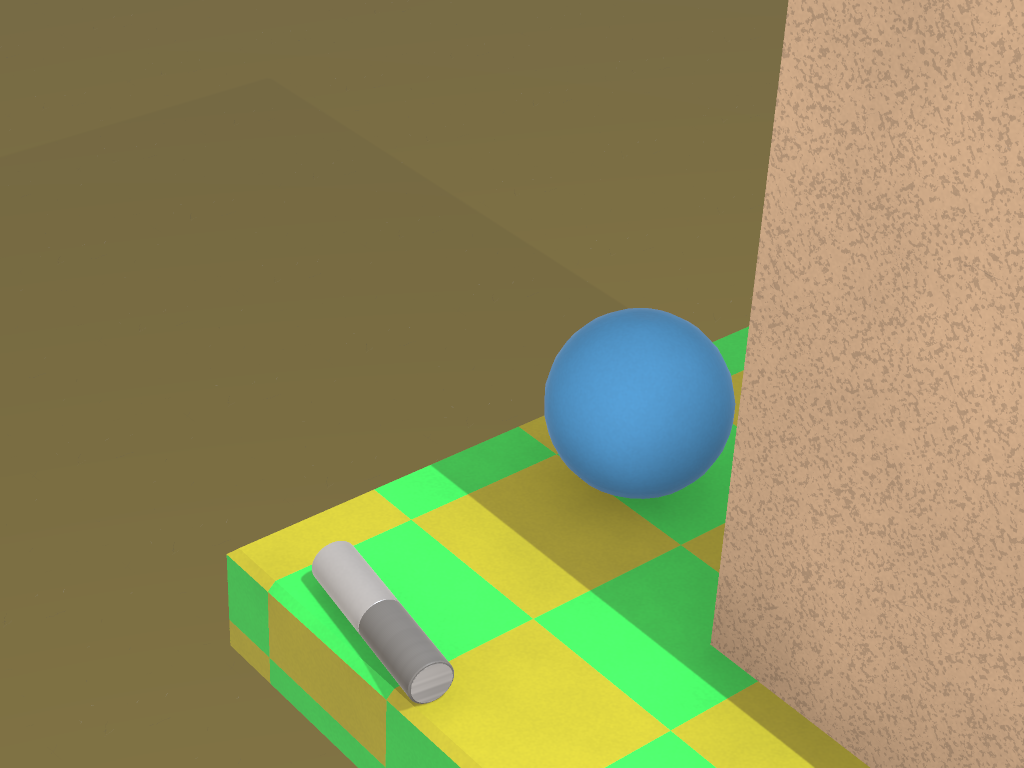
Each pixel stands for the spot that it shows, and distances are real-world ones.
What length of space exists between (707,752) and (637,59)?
8.101 feet

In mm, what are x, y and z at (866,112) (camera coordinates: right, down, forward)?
(60, -46, 361)

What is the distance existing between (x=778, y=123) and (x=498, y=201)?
2125 millimetres

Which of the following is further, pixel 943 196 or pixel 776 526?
pixel 776 526

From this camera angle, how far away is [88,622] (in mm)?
1845

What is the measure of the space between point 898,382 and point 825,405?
0.81 inches

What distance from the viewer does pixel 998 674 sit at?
1.249 ft

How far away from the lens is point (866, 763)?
0.419 metres

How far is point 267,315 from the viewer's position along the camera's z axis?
2.269 meters

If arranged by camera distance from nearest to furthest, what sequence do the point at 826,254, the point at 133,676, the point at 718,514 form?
1. the point at 826,254
2. the point at 718,514
3. the point at 133,676

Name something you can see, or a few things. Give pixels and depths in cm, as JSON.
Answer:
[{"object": "ball", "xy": [639, 403], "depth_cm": 46.1}]

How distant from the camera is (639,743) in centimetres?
42.1

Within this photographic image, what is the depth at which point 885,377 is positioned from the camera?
37.9 cm

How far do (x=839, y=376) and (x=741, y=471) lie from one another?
0.039 meters

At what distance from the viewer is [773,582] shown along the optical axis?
423mm

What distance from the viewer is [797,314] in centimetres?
39.2

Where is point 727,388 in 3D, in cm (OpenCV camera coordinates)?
(4.7, 0.1, 47.3)

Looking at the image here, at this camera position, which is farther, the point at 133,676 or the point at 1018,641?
the point at 133,676
